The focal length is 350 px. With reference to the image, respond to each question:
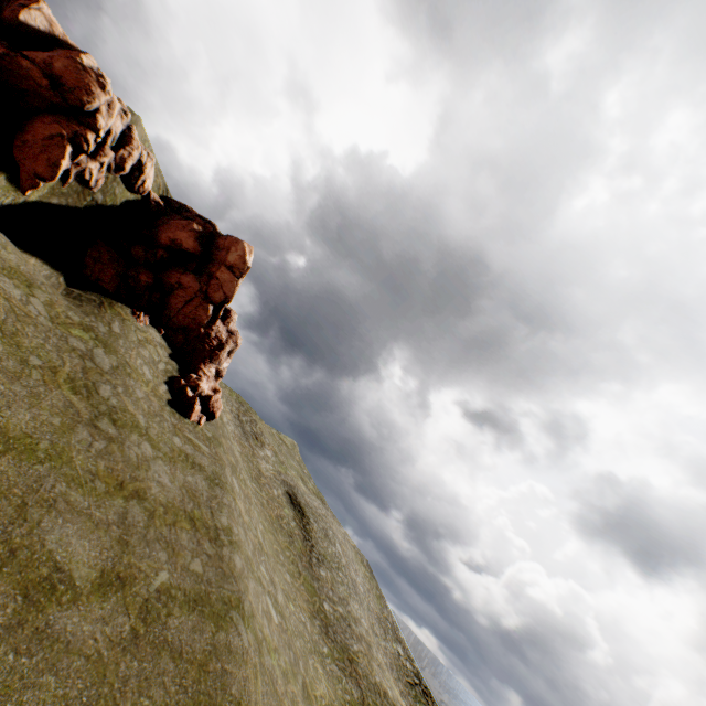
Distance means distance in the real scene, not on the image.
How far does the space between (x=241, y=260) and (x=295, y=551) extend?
83.8ft

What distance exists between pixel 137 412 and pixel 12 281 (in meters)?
6.55

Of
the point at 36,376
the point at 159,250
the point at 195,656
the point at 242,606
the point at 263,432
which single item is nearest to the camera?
the point at 195,656

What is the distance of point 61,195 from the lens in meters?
16.9

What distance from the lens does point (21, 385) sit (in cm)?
1122

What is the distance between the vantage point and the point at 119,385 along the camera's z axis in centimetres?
1532

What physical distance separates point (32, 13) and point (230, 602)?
26136mm

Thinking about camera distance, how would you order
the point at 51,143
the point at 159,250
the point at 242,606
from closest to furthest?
the point at 242,606 → the point at 51,143 → the point at 159,250

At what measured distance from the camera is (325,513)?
45188mm

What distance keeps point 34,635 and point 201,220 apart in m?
23.2

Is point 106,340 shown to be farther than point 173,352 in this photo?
No

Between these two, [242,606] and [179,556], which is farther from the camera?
[242,606]

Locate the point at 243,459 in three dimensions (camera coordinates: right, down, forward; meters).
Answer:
(-11.04, 10.71, 35.50)

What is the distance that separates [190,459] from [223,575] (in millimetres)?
5537

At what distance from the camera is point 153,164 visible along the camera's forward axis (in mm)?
21812

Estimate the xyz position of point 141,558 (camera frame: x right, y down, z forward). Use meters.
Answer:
(-6.85, 6.67, 11.45)

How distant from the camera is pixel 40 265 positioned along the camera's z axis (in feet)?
51.0

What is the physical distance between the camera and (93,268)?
59.4 ft

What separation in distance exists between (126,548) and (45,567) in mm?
2467

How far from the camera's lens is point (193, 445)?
59.4 ft

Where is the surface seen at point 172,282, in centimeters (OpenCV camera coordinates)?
(-1110, -431, 2172)

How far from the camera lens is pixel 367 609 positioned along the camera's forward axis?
41812mm

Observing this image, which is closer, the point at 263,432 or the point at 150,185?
the point at 150,185
